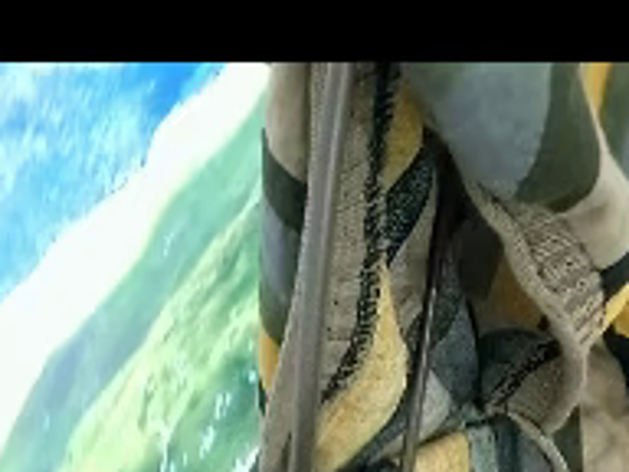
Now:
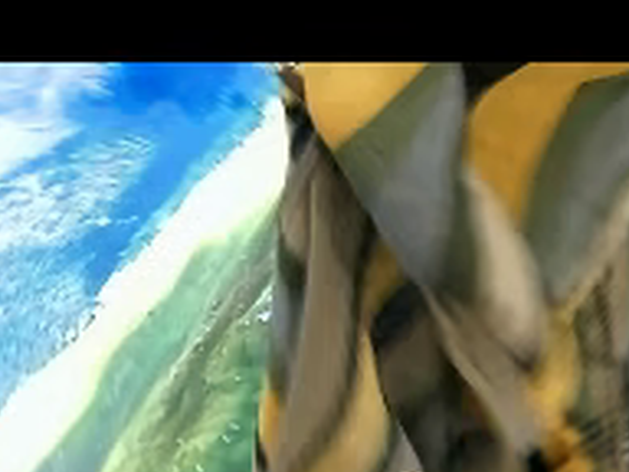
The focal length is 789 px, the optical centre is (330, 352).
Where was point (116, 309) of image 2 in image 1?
[169, 154]
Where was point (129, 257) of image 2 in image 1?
[187, 92]
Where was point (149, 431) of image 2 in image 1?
[199, 298]
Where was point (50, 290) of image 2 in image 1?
[94, 123]
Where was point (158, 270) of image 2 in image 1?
[221, 111]
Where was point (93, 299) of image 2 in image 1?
[143, 139]
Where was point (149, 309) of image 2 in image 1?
[207, 157]
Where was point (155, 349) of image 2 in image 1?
[212, 204]
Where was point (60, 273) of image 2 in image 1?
[106, 104]
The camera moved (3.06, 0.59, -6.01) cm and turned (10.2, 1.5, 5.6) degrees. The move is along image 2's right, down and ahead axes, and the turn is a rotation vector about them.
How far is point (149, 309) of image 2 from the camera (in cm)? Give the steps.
Same point in image 1: (207, 157)
Lens distortion: small
Without the rotation = (207, 157) rotated by (-10.2, -1.5, -5.6) degrees = (178, 314)
Shift in x = 178 - 149 = 29 px
Pixels from centre = 178 - 330 = -152 px
Depth = (focal length * move right - pixels from centre * move ahead) / shift = (789 * 3.06 - (-152) * (-6.01)) / 29 = (2414.34 - 913.52) / 29 = 1500.82 / 29 = 51.8 cm
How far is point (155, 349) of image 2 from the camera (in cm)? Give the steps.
Same point in image 1: (212, 204)
Lens distortion: small
Without the rotation = (212, 204) rotated by (-10.2, -1.5, -5.6) degrees = (186, 359)
Shift in x = 186 - 155 = 31 px
Pixels from centre = 186 - 330 = -144 px
Depth = (focal length * move right - pixels from centre * move ahead) / shift = (789 * 3.06 - (-144) * (-6.01)) / 31 = (2414.34 - 865.44) / 31 = 1548.9 / 31 = 50.0 cm
